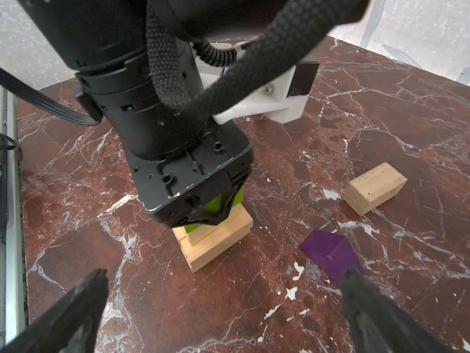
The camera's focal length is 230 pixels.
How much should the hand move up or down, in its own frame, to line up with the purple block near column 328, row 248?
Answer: Down 97 mm.
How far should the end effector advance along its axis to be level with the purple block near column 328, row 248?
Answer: About 98 mm.
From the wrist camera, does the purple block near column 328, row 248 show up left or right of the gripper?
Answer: Right.
